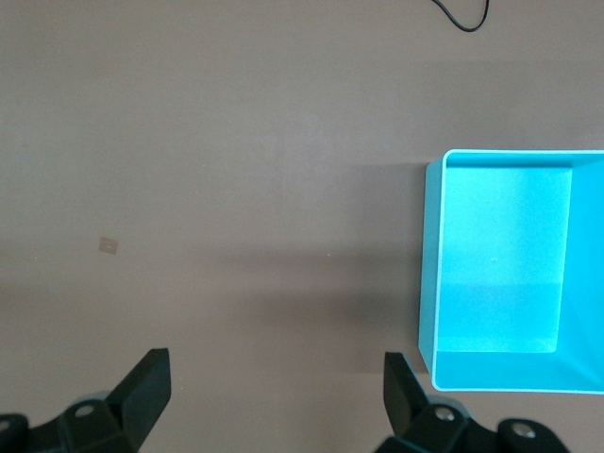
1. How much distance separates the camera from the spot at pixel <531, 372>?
Around 20.1 inches
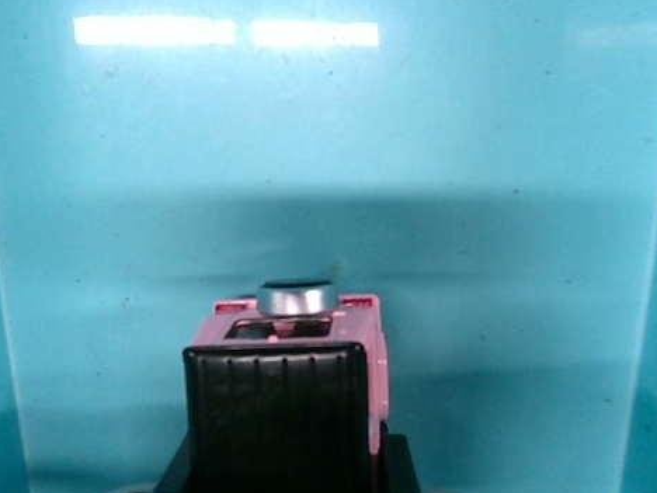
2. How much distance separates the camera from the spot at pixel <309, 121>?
Around 6.6 inches
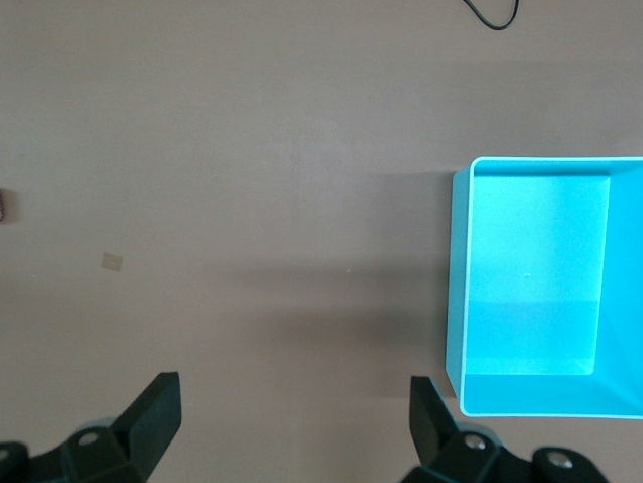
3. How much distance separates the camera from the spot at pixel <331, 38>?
Around 21.1 inches
